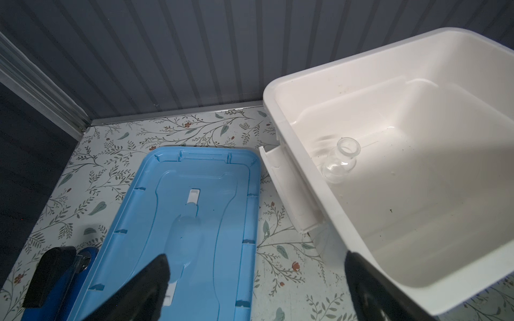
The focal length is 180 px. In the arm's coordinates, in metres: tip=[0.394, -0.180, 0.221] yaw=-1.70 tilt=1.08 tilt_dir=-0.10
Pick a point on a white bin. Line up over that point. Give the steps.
White bin: at (420, 97)
Going straight down, the gripper lands at: (263, 285)
Gap right in the image ≈ 0.290 m
Gap up in the image ≈ 0.255 m
Image right, in the arm's axes = (cos(yaw), sin(yaw)) = (cos(-1.70), sin(-1.70)) = (-0.129, -0.992)
Image up, in the arm's axes = (-sin(yaw), cos(yaw)) = (0.992, -0.129)
Move = gap right × image right + gap up × image up = 0.290 × (-0.129, -0.992) + 0.255 × (0.992, -0.129) = (0.216, -0.321) m
New position = tip + move = (0.394, -0.180) + (0.216, -0.321) = (0.610, -0.501) m
Distance to move = √(0.216² + (-0.321)²) = 0.387 m
Already lined up (within 0.02 m)? 0.387 ≥ 0.02, so no
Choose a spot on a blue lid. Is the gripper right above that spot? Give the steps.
Blue lid: at (204, 232)
Going straight down, the gripper lands at: (263, 285)
Gap right in the image ≈ -0.097 m
Gap up in the image ≈ 0.071 m
Image right, in the arm's axes = (cos(yaw), sin(yaw)) = (cos(-1.70), sin(-1.70)) = (-0.129, -0.992)
Image up, in the arm's axes = (-sin(yaw), cos(yaw)) = (0.992, -0.129)
Move = gap right × image right + gap up × image up = -0.097 × (-0.129, -0.992) + 0.071 × (0.992, -0.129) = (0.083, 0.087) m
New position = tip + move = (0.394, -0.180) + (0.083, 0.087) = (0.477, -0.093) m
Distance to move = √(0.083² + 0.087²) = 0.120 m
Lined up (within 0.02 m)? 0.120 ≥ 0.02, so no
